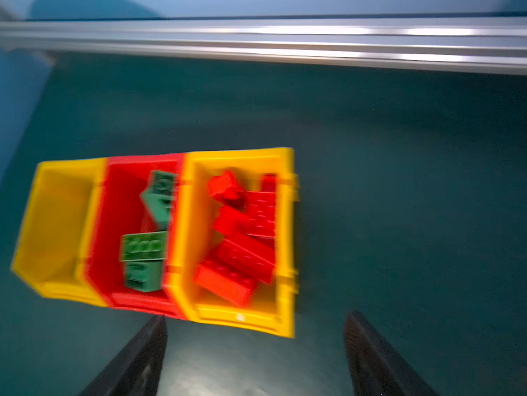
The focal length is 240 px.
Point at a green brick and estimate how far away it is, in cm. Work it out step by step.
Location: (142, 247)
Edges: (143, 233), (144, 260)
Size in the image = √((144 - 143)² + (260 - 233)²) = 27 px
Real size ≈ 3.1 cm
Distance = focal length · real size / size in the image = 240 · 3.1 / 27 = 27.6 cm
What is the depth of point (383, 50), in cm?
24.8
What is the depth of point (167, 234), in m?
0.279
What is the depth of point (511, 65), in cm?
21.7
